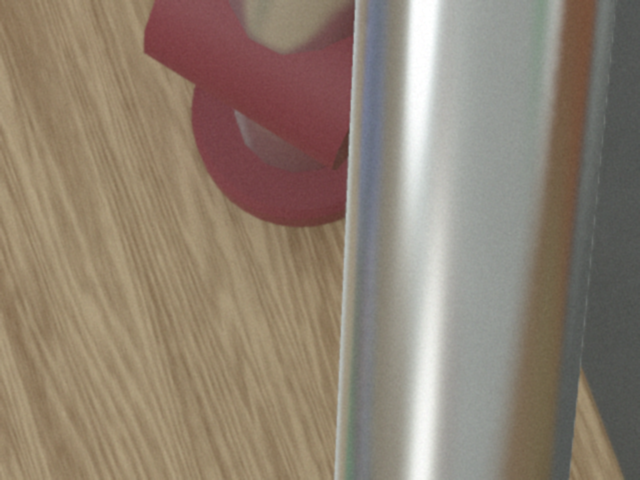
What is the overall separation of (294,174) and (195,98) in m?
0.064

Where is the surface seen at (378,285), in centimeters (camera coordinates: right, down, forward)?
(1.5, 1.1, 38.8)

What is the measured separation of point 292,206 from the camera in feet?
2.538

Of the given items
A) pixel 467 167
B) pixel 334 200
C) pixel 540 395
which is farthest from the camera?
pixel 334 200

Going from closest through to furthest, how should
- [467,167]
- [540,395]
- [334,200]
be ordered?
[467,167] < [540,395] < [334,200]

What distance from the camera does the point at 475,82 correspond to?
360 millimetres

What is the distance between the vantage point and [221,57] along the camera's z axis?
0.606 meters

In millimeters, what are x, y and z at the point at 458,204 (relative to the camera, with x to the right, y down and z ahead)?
(33, -8, 369)

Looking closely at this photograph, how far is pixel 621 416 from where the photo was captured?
150.8 centimetres

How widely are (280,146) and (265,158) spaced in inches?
1.69

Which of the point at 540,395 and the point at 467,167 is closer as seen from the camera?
the point at 467,167

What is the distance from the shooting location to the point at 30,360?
31.41 inches

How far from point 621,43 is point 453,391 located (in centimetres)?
123.2

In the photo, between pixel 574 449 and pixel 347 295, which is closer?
pixel 347 295

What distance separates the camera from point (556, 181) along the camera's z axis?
372 millimetres

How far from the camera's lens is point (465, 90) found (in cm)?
36.0

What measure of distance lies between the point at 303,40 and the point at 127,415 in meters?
0.281

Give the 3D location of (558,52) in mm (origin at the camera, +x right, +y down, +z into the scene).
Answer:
(56, -44, 361)

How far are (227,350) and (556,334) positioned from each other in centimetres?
42.5

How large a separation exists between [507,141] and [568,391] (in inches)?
2.95

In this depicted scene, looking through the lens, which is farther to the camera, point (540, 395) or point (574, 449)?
point (574, 449)

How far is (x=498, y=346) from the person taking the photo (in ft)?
1.250

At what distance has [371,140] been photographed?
0.380m
